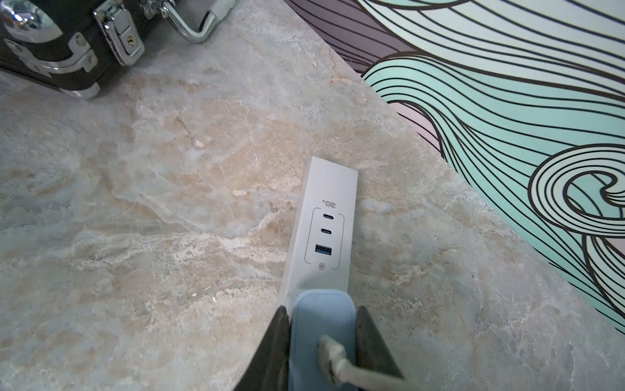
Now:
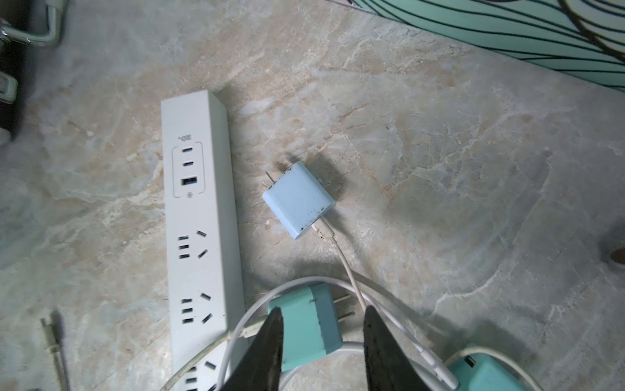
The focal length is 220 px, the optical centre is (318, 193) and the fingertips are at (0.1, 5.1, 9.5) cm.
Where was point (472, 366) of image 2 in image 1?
out of view
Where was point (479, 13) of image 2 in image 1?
[533, 221]
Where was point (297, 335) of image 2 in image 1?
out of view
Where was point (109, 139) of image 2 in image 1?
[220, 161]
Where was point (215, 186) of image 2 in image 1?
[349, 268]
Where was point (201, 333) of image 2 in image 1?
out of view
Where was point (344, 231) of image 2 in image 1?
[437, 369]
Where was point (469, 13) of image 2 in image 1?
[526, 217]
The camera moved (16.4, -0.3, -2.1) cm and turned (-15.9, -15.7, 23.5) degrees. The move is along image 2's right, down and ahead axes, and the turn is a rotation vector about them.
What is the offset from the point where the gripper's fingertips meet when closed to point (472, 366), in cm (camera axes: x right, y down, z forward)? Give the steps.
In image 1: out of view, so can't triangulate
Depth by eye: about 15.4 cm
Right of the camera: about 10.8 cm
Down from the camera: about 11.3 cm
Offset = (right, down, depth) - fingertips = (10.8, 11.3, 15.4) - (0.1, 5.1, 9.5) = (10.7, 6.2, 5.9) cm
Would the fingertips close on that exact spot? no
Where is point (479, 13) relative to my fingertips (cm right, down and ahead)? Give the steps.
In image 1: (533, 221)
Lens distortion: small
Without the rotation = (533, 221) rotated by (15.9, 15.7, -23.5) degrees = (700, 6)
Shift in x = 700 - 479 = 221 px
Pixels from centre = 700 - 318 = 382 px
Depth = (focal length * move right - pixels from centre * move ahead) / shift = (220 * 16.4 - 382 * (-2.1)) / 221 = (3608 - (-802.2)) / 221 = 4410.2 / 221 = 20.0 cm
Right of the camera: about 14.7 cm
Down from the camera: about -15.3 cm
Offset = (right, down, depth) - fingertips = (14.7, -15.3, 20.0) - (0.1, 5.1, 9.5) = (14.6, -20.4, 10.5) cm
Would the fingertips close on that exact spot? no
